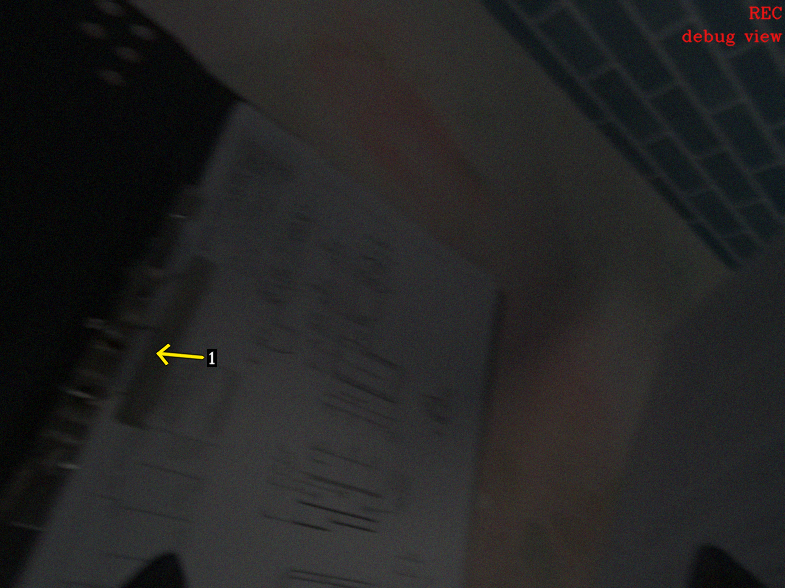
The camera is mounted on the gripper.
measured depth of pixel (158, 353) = 8.6 inches
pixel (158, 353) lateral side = left
